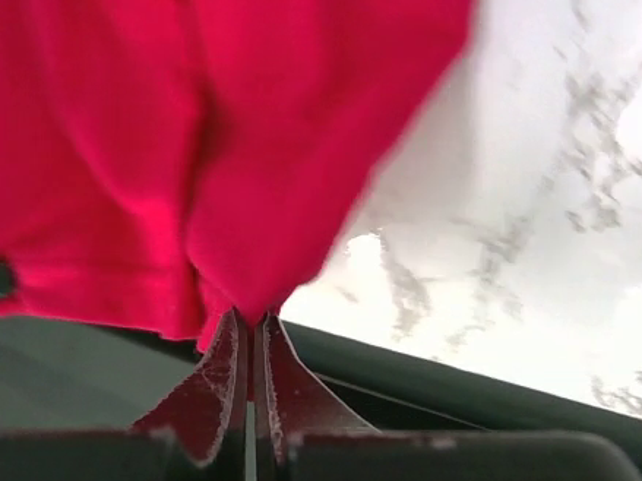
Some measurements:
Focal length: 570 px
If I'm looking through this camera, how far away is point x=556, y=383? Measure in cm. Somewhere near 18.7 centimeters.
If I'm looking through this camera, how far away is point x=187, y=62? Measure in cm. Somewhere near 18.6 centimeters.
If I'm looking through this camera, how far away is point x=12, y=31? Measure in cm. Somewhere near 19.8 centimeters.
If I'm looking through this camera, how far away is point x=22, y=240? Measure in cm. Somewhere near 20.5 centimeters.
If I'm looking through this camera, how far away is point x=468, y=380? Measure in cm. Somewhere near 20.1 centimeters.
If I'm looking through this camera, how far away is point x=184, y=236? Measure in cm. Somewhere near 18.9 centimeters.
